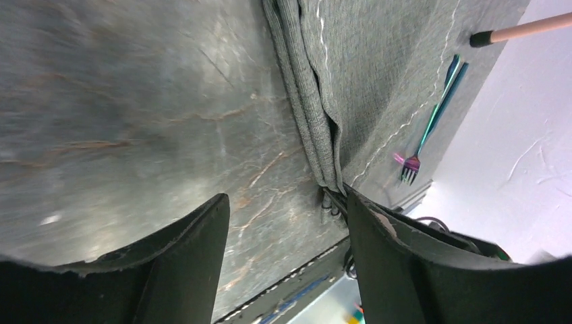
[INFO] the fork at 411,163 L-R distance from jaws: 19.7 centimeters right
[INFO] approach-axis distance from the fingertips to the fork at 411,163: 21.3 centimeters
